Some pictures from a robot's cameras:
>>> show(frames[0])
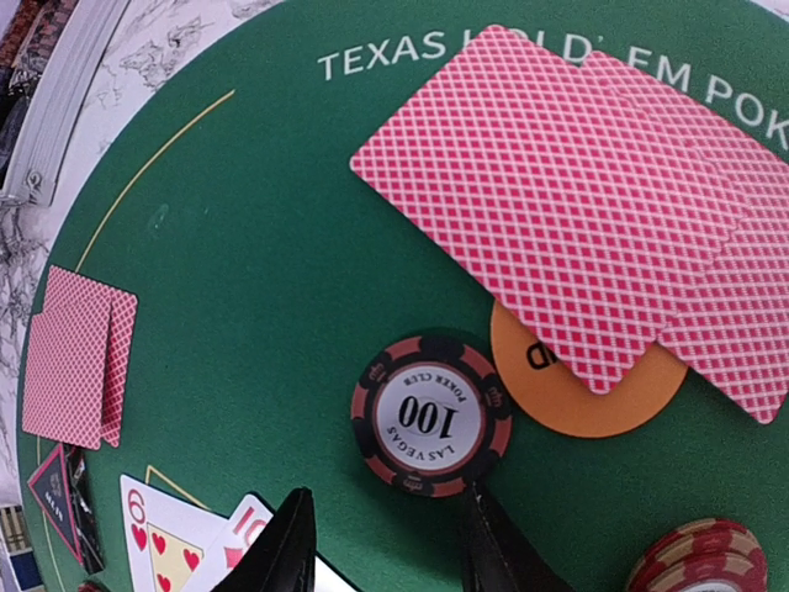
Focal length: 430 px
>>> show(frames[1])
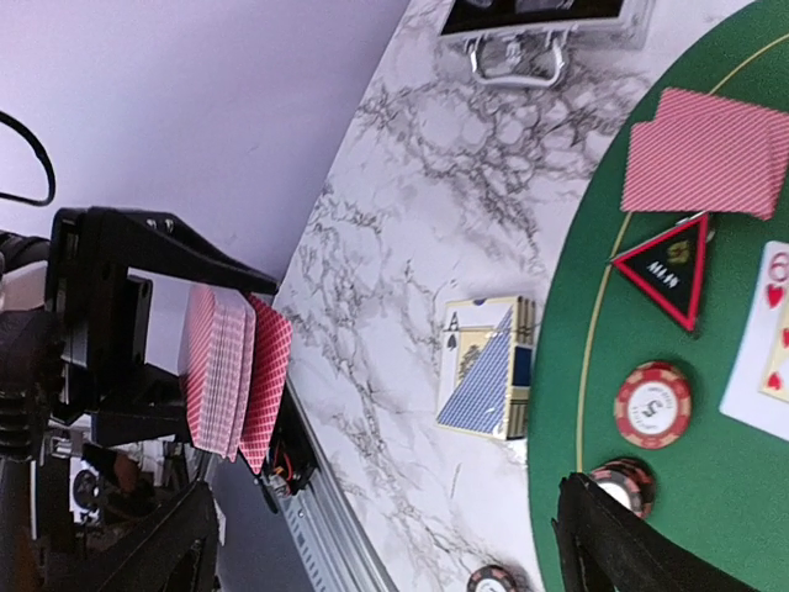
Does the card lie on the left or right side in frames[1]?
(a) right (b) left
(a) right
